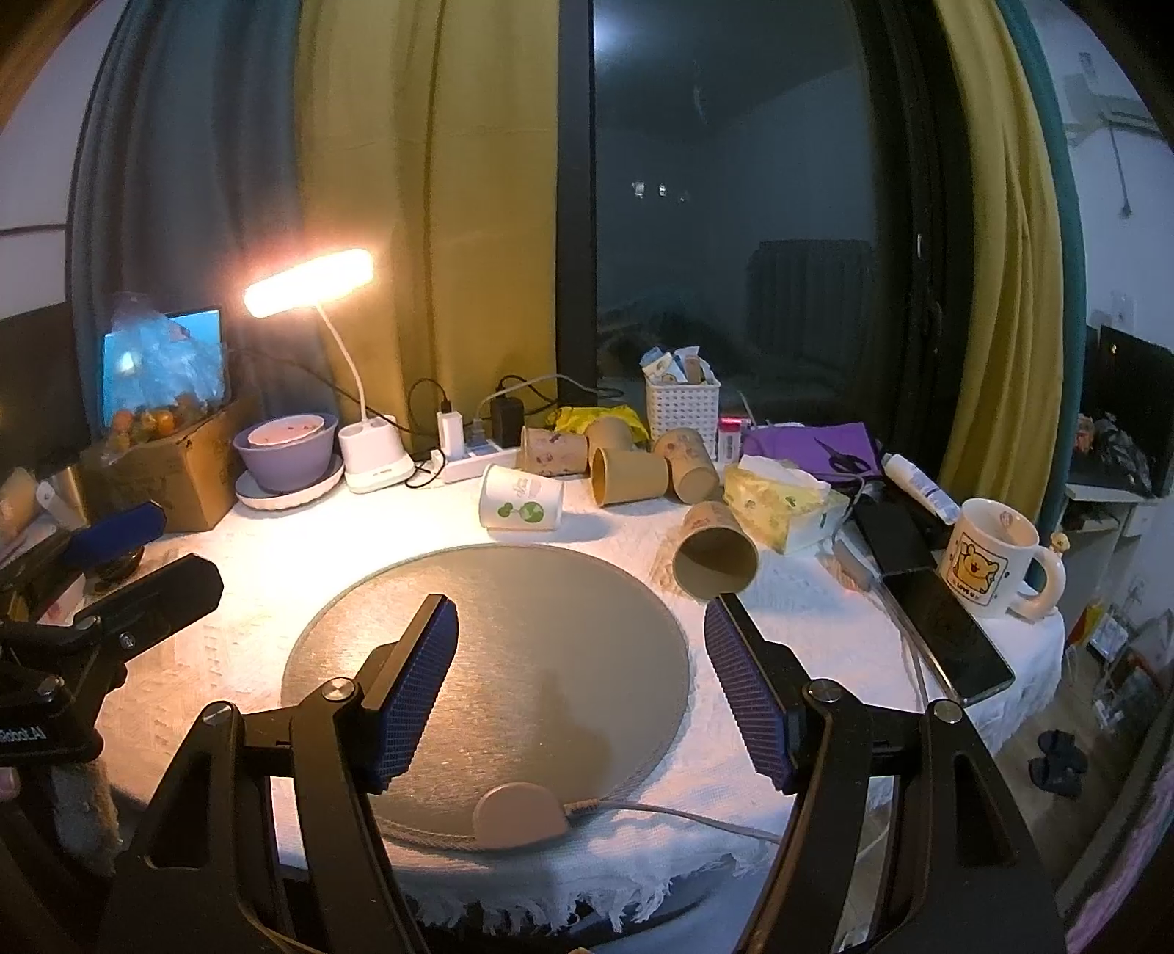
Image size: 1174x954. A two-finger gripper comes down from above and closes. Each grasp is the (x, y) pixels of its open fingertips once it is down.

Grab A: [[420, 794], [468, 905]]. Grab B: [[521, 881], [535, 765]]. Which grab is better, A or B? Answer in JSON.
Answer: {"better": "B", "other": "misses"}

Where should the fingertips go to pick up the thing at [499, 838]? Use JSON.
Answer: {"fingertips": [[519, 866], [528, 777]]}

